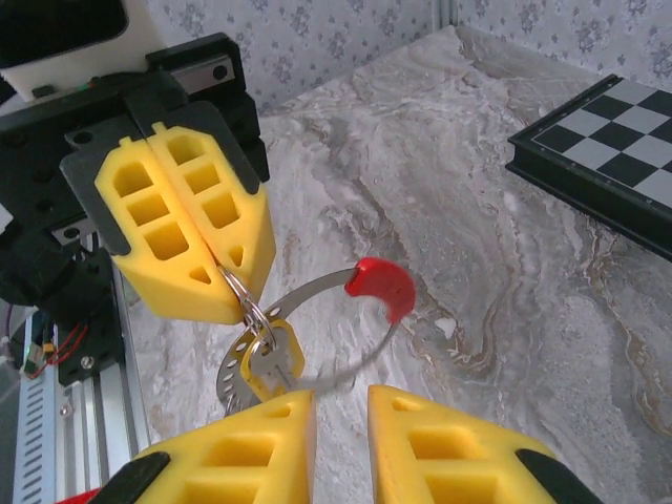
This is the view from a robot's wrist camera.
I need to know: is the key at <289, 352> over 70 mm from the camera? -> Yes
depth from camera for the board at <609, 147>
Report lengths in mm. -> 435 mm
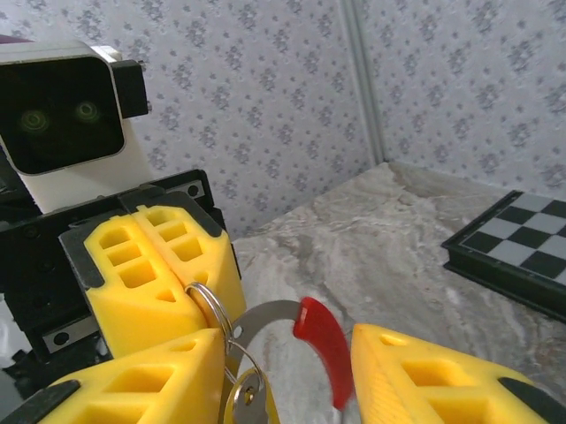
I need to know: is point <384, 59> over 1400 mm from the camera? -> No
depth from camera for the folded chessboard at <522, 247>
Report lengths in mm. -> 448 mm
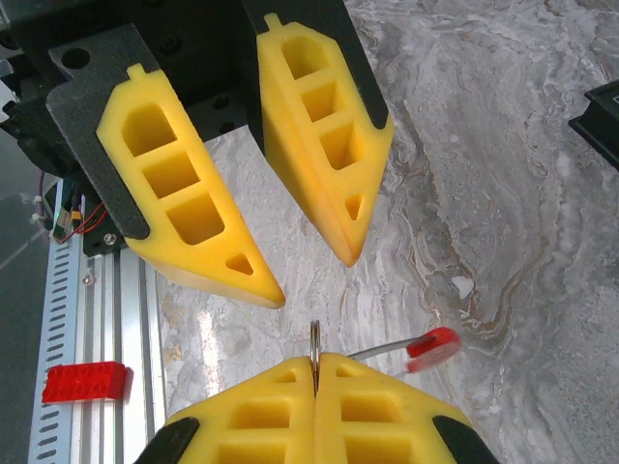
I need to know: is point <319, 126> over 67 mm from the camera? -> Yes
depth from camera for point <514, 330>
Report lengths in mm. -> 323 mm
